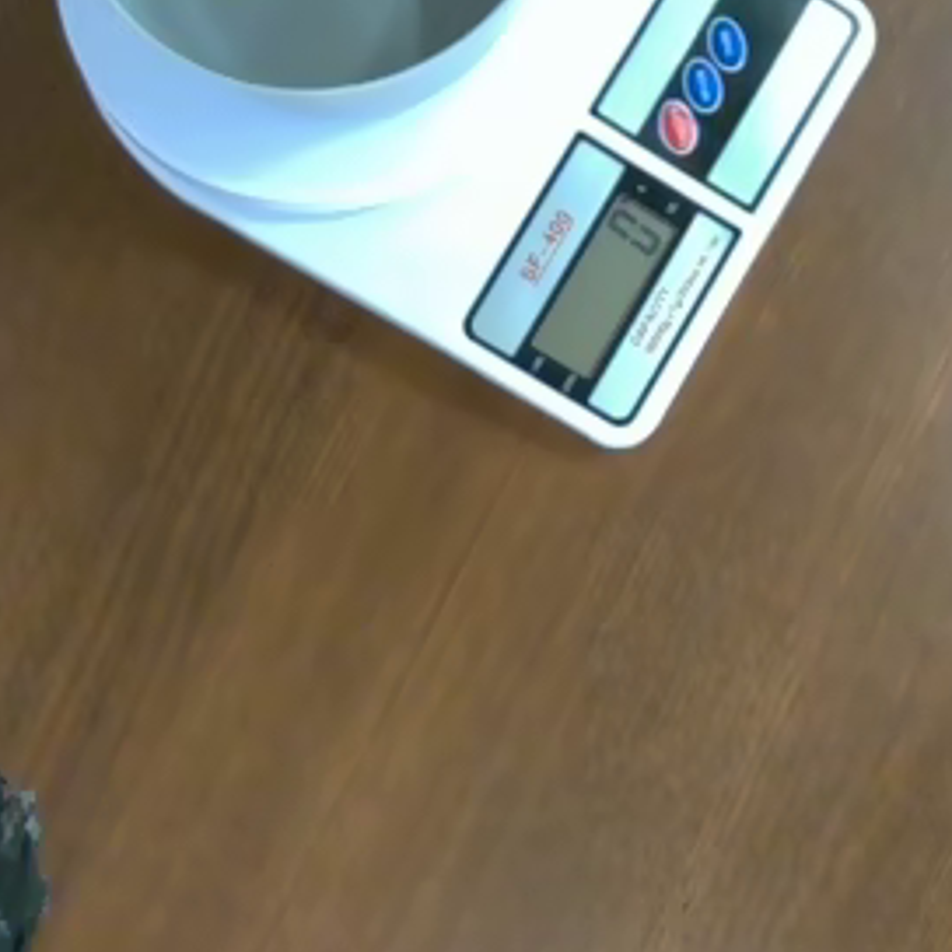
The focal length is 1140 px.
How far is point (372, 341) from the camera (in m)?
0.344
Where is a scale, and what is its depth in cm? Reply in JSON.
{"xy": [533, 211], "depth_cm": 32.5}
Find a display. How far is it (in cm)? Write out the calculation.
Position in the image: (621, 260)
Edges: (560, 361), (650, 207)
Apparent size = sqrt((650 - 560)^2 + (361 - 207)^2) = 178 px
True size ≈ 5.2 cm
Distance from the camera = focal length * true size / apparent size = 1140 * 5.2 / 178 = 33.3 cm
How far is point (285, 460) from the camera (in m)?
0.342
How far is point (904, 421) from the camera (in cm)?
34.3
